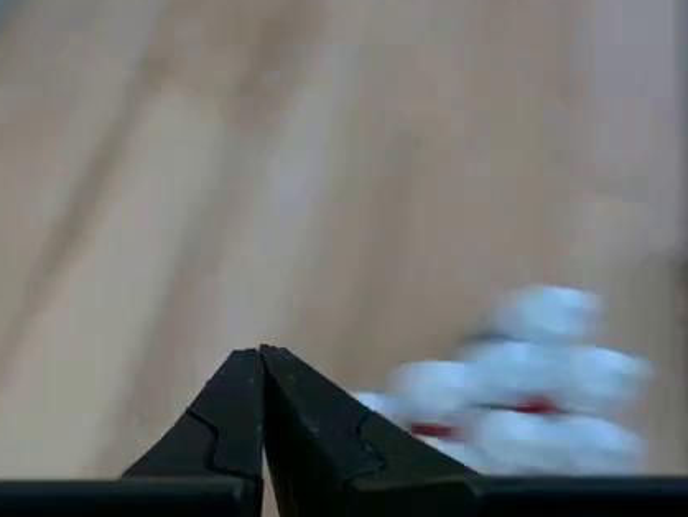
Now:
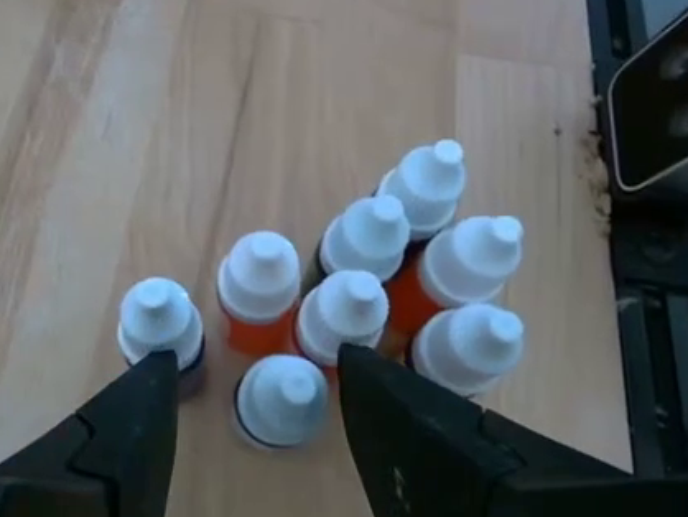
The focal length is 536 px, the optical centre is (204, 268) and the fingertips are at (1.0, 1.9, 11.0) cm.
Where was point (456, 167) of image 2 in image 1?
[577, 311]
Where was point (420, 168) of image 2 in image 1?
[546, 311]
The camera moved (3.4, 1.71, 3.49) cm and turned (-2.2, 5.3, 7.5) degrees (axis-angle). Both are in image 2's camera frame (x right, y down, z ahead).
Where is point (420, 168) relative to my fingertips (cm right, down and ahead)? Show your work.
Same point in image 1: (546, 311)
Lens distortion: small
Corrected for the turn = (546, 311) rotated by (2.2, -5.3, -7.5) degrees = (481, 249)
Disparity in y = 249 − 168 = 81 px
Pixels from centre = 249 − 268 = -19 px
Depth = (focal length × move down − pixels from centre × move ahead) ÷ disparity = (536 × 1.71 − (-19) × 3.49) ÷ 81 = (916.56 − (-66.31)) ÷ 81 = 982.87 ÷ 81 = 12.1 cm
Right of the camera = (x − centre x) × depth ÷ focal length = (420 − 204) × 12.1 ÷ 536 = 4.9 cm
Down from the camera = (y − centre y) × depth ÷ focal length = (168 − 268) × 12.1 ÷ 536 = -2.3 cm
Offset = (right, down, depth) − fingertips = (4.9, -2.3, 12.1) − (1.0, 1.9, 11.0) = (3.9, -4.2, 1.1) cm
Would closing now pinch that exact spot? no
